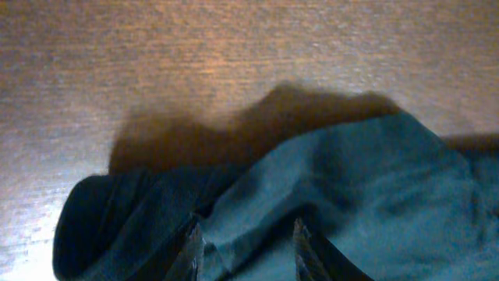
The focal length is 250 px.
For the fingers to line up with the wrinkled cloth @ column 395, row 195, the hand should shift 2.7 inches to the right.
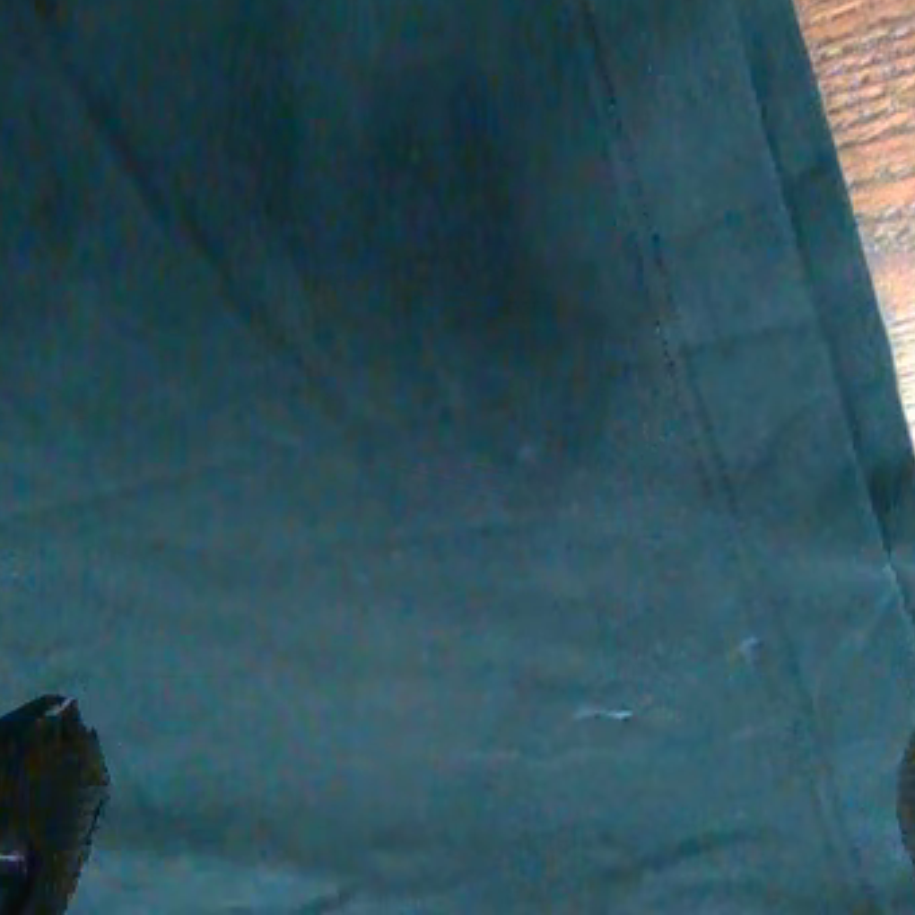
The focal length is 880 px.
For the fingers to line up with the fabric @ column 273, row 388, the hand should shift 1.7 inches to the left.
